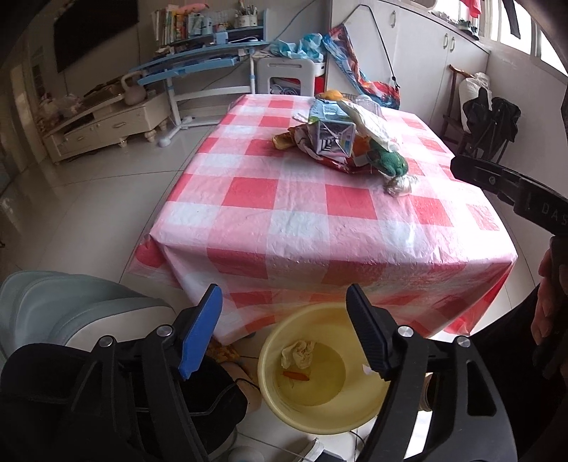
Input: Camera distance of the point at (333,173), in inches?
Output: 10.7
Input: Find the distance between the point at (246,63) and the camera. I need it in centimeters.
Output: 113.9
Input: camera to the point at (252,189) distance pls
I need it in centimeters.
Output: 24.4
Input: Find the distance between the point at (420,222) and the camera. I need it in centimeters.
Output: 21.6
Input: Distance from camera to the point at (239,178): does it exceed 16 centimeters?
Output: Yes.
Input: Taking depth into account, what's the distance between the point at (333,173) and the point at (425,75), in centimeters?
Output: 139.1
